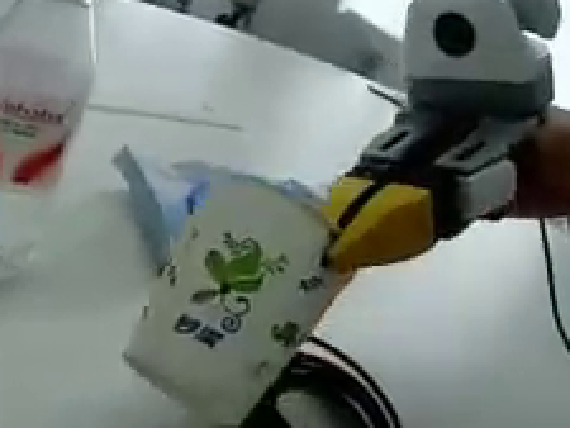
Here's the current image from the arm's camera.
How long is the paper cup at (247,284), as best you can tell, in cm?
Probably 9.0 cm.
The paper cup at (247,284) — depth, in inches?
Around 7.6 in.
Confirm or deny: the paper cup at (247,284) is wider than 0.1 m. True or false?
False
